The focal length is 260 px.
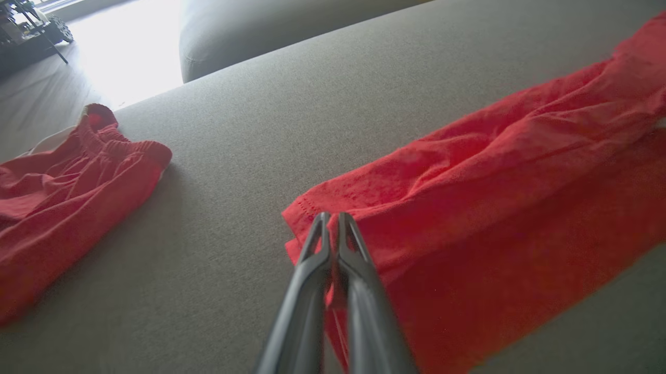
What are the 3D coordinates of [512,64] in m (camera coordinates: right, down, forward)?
(0.187, -0.120, 0.255)

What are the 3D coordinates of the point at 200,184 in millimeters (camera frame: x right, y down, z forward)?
(-109, 4, 211)

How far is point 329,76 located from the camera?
0.928 ft

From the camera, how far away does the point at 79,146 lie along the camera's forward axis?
10.42 inches

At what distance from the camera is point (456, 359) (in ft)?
0.410

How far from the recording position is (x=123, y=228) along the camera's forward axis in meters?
0.194

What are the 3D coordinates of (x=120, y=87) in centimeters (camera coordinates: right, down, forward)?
(-103.4, -45.7, 120.7)

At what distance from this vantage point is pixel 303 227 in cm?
15.5

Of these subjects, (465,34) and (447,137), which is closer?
(447,137)

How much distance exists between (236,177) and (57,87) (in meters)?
1.885

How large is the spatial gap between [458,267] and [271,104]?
0.731 feet

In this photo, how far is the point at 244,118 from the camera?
0.847ft

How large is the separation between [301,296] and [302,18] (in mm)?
590

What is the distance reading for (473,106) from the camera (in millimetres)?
221

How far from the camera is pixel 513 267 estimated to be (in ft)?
0.462

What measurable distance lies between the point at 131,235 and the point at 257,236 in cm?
10.2

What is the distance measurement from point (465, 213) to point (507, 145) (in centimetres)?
5.0

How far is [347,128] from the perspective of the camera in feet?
0.743

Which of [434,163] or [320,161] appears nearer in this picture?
[434,163]

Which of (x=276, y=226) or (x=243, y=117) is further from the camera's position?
(x=243, y=117)

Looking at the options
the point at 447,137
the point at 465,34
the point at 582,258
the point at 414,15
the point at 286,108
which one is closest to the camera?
the point at 582,258

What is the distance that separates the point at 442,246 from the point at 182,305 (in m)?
0.158

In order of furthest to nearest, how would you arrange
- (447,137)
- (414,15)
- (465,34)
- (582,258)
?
(414,15)
(465,34)
(447,137)
(582,258)
